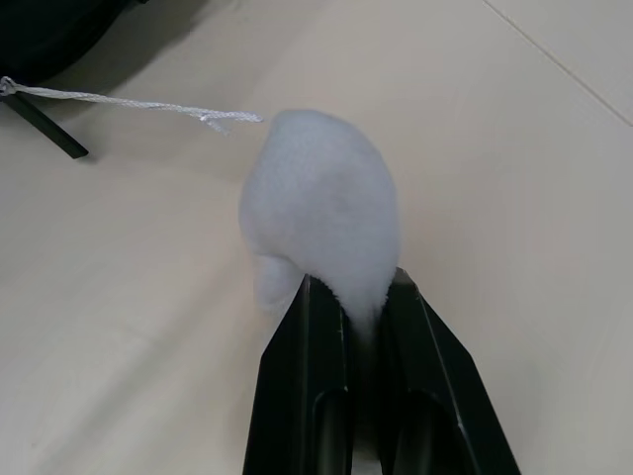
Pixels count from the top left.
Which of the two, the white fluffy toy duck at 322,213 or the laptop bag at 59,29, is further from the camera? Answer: The laptop bag
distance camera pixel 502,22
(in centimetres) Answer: 18 centimetres
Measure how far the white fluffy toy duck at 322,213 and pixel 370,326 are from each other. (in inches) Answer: 1 inch
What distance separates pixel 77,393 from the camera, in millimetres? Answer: 100 millimetres
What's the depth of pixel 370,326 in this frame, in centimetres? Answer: 7 centimetres
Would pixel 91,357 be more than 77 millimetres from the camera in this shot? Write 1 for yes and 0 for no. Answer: 1
